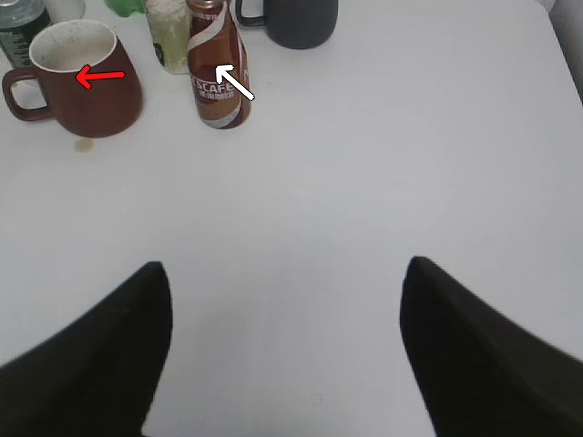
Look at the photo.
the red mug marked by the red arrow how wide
5.0 inches

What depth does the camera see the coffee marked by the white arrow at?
15.8 inches

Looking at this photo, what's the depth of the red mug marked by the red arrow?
15.4 inches

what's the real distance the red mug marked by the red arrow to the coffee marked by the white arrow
4.8 inches

